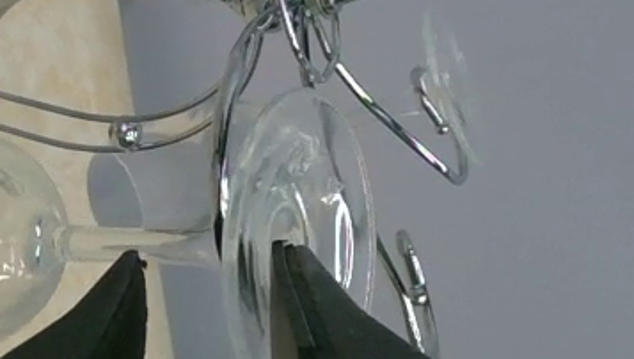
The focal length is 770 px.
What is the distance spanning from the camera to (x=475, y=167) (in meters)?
0.69

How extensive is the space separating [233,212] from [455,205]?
0.56 m

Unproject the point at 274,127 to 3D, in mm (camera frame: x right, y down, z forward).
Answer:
(-10, -11, 163)

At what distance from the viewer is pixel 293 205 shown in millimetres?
164

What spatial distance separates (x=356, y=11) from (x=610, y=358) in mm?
367

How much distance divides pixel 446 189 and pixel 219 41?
269 millimetres

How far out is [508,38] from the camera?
0.68 meters

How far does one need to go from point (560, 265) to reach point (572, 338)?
6.1 centimetres

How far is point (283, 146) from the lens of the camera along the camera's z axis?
164 millimetres

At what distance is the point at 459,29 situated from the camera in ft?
2.27

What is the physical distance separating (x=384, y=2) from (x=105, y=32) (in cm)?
25.9

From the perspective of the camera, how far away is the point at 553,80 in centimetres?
66.8

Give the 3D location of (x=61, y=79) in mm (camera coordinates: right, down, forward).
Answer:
(-216, -85, 624)

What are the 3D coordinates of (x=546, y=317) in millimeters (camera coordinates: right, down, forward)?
(190, 116, 678)

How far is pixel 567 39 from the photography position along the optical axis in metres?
0.66

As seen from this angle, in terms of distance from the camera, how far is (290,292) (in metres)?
0.12

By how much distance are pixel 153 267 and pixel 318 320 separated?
25.80 inches

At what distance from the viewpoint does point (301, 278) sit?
12.3 cm
